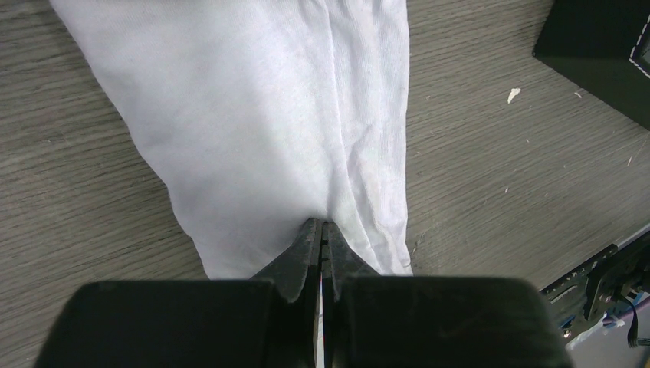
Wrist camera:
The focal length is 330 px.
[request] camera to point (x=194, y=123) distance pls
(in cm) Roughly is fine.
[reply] 11
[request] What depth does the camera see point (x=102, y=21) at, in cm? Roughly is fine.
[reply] 9
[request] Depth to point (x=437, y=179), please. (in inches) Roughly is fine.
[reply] 7
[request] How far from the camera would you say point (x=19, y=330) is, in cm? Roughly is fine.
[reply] 11
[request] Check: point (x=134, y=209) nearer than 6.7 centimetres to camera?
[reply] No.
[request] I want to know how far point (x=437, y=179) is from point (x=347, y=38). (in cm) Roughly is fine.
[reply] 9
